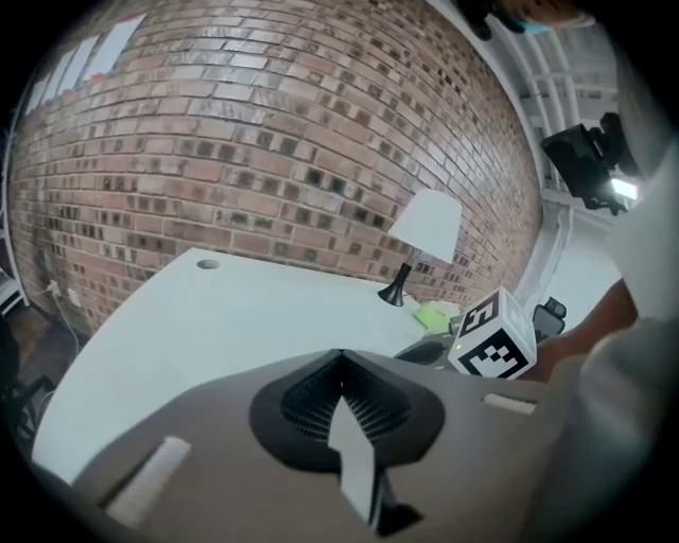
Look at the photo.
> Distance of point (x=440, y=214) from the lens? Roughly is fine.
about 36 cm
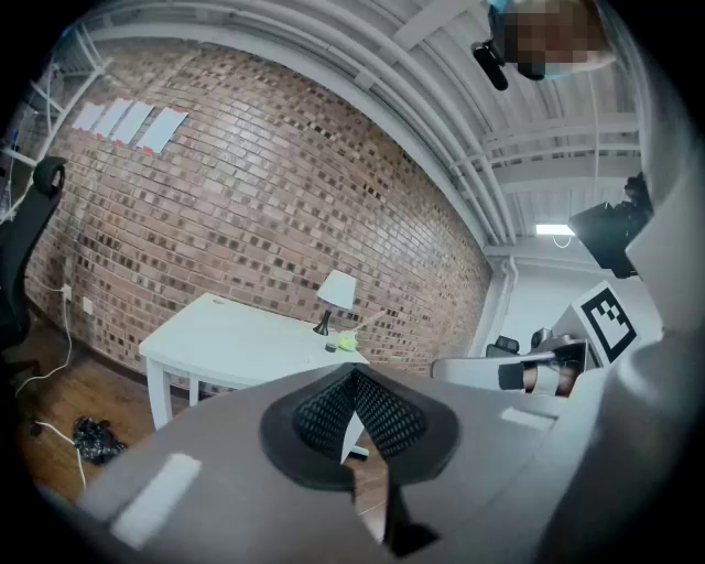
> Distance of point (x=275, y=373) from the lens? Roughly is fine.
about 40 cm
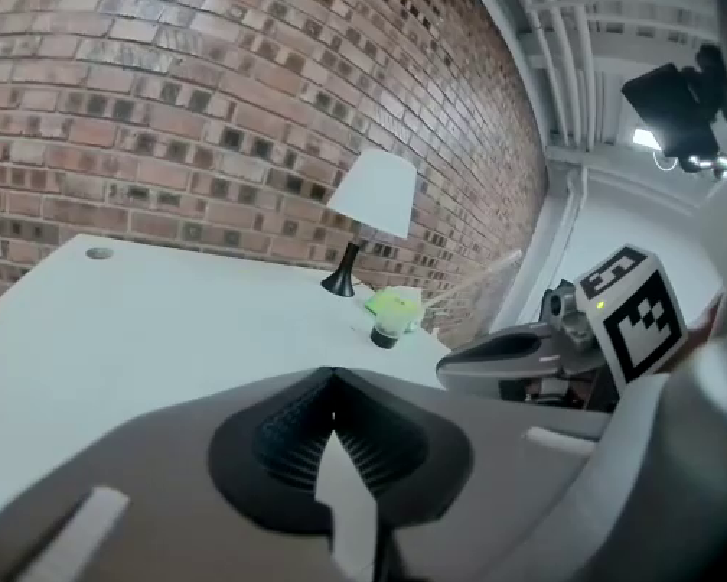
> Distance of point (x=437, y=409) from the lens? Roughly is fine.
about 7 cm
